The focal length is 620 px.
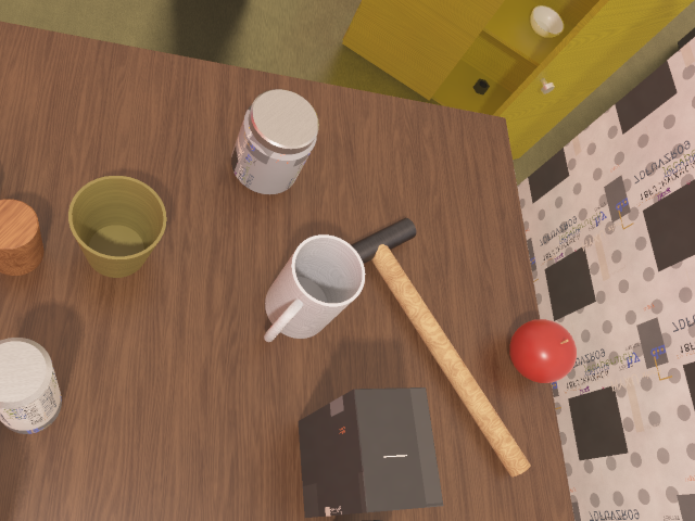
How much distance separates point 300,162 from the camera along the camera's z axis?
675mm

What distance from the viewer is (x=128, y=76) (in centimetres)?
72.4

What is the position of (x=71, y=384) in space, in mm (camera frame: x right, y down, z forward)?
(-260, 117, 572)

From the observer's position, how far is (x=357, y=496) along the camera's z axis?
1.575ft

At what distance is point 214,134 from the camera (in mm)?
734

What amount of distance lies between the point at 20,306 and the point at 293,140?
1.037 feet

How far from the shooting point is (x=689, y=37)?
225.3 centimetres

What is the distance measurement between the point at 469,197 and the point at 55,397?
0.557 metres

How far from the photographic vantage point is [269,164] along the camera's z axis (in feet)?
2.176

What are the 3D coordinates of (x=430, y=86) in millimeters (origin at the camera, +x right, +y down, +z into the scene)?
(227, -479, 1726)

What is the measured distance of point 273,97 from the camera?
0.659 m

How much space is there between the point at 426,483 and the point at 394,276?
10.88 inches

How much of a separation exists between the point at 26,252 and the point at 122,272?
90mm

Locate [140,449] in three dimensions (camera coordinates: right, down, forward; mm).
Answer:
(-193, 177, 572)

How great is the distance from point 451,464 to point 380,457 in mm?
222

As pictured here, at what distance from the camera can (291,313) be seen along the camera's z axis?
0.578 m

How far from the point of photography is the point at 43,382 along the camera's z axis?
44.4 cm

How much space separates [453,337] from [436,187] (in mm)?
202
